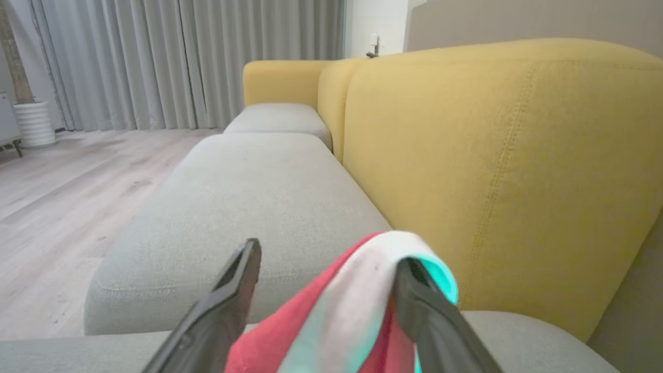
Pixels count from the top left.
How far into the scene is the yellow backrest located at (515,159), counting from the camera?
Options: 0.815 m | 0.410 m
0.410 m
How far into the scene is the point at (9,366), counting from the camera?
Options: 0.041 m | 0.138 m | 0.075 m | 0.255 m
0.255 m
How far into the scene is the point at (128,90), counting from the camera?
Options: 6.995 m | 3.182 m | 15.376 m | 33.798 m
3.182 m
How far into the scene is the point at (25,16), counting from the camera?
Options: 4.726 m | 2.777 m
2.777 m
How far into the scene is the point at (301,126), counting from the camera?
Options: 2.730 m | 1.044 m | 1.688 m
1.688 m
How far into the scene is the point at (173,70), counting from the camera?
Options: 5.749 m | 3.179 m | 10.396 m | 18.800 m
3.179 m
